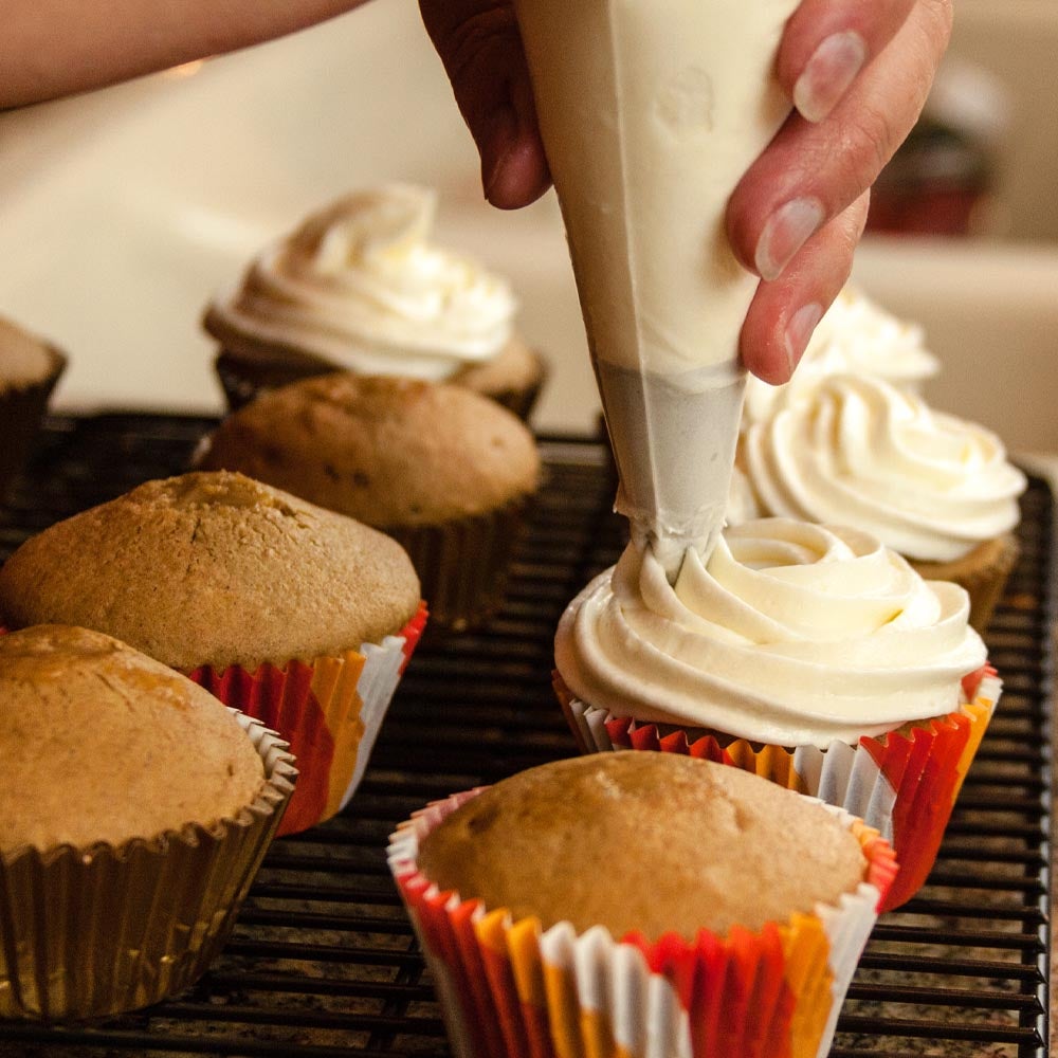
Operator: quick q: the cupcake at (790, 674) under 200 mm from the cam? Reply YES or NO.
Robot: NO
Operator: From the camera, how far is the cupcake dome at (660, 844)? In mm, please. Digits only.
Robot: 335
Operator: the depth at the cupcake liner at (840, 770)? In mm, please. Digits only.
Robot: 386
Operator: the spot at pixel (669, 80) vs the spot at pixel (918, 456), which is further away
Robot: spot at pixel (918, 456)
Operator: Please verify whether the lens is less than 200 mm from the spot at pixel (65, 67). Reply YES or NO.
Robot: NO
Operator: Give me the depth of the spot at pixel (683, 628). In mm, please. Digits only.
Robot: 391
